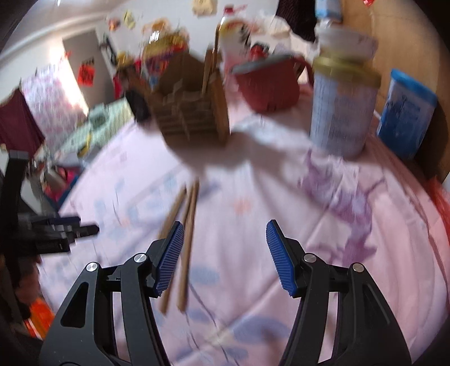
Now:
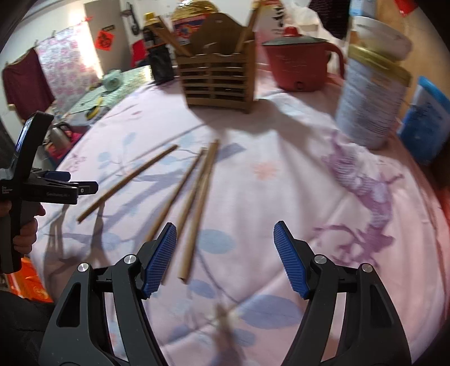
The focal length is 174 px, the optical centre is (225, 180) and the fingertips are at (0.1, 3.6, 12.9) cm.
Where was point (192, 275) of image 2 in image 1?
[188, 305]
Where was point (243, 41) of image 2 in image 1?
[208, 79]
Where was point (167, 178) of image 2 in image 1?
[156, 221]
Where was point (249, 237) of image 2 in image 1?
[232, 269]
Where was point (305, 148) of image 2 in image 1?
[280, 174]
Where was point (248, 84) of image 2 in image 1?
[218, 121]
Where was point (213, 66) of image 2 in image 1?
[183, 106]
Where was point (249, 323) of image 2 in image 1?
[241, 340]
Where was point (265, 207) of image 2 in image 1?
[244, 241]
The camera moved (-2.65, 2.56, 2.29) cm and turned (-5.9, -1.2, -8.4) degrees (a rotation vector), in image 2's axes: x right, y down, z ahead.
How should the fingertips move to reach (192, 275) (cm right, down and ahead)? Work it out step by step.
Match in image 1: (188, 305)
Lens distortion: too large to triangulate
Depth by eye ≈ 15.0 cm
Right of the camera ≈ -3.3 cm
Down from the camera ≈ 9.4 cm
Offset = (right, down, depth) - fingertips = (-3.3, 9.4, 15.0) - (0.1, 3.6, 12.9) = (-3.4, 5.8, 2.1) cm
Would the fingertips close on that exact spot? no
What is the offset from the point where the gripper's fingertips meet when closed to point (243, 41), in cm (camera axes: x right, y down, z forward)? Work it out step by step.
Match in image 1: (208, 79)
Lens distortion: too large to triangulate
Depth by eye ≈ 20.2 cm
Right of the camera ≈ 2.7 cm
Down from the camera ≈ -21.2 cm
Offset = (right, down, depth) - fingertips = (2.7, -21.2, 20.2) - (0.1, 3.6, 12.9) = (2.6, -24.8, 7.3) cm
Would the fingertips close on that exact spot? no
